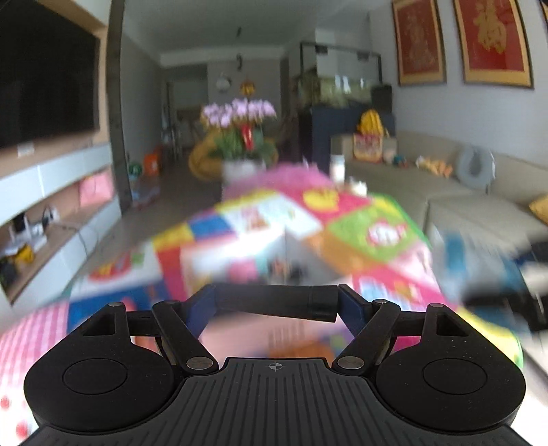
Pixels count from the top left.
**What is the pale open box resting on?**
A colourful patterned surface

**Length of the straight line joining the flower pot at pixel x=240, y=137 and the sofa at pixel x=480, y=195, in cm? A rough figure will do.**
144 cm.

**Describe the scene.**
A blurry indoor living space is seen past a black gripper at the bottom of the view. A pale pink open box sits on a colourful surface, with flowers behind it. There is a long light sofa on the right, framed pictures on the wall above it, and a large dark screen on the left.

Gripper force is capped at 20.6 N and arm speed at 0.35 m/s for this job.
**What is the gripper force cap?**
20.6 N

